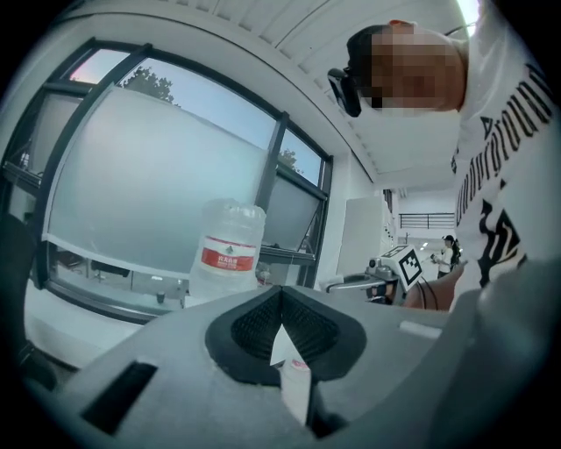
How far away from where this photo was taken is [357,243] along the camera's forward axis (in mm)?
1258

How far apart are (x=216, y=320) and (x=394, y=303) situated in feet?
0.957

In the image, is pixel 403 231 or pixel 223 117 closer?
pixel 223 117

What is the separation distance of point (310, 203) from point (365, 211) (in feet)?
2.083

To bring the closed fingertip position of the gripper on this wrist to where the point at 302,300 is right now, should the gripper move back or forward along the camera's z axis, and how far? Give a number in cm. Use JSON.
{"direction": "back", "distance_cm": 3.2}

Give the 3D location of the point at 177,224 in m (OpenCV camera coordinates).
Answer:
(-0.716, 0.020, 0.780)

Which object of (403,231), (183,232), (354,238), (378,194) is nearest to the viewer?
(183,232)

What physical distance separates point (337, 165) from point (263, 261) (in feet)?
5.275

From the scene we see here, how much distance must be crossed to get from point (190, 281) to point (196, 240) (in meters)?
0.501

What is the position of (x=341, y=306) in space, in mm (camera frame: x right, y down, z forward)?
(35, 49, 65)

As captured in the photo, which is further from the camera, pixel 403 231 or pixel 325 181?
pixel 403 231

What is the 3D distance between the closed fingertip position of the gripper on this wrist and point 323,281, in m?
0.152

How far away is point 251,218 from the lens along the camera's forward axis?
0.495 m

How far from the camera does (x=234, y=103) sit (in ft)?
3.184

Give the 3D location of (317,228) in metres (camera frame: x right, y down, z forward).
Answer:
(0.466, 0.081, 1.635)

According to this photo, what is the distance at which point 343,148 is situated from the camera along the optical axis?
1.616 meters

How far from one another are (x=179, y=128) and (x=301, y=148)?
1356mm

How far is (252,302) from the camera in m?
0.076

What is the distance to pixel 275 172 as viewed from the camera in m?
1.183

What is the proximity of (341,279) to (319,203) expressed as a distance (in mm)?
1530

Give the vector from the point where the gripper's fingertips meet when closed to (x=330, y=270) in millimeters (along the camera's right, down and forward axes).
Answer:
(531, 481, 1245)

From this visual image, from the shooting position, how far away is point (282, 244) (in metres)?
1.502

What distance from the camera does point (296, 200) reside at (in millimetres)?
1457

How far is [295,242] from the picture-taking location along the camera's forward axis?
1.618 metres

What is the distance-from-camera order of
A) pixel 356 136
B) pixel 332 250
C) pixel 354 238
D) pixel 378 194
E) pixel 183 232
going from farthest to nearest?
pixel 378 194
pixel 356 136
pixel 332 250
pixel 354 238
pixel 183 232

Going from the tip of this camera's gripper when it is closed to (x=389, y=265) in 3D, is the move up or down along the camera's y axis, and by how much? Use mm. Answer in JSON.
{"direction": "down", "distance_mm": 31}

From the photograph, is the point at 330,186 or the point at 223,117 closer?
the point at 223,117
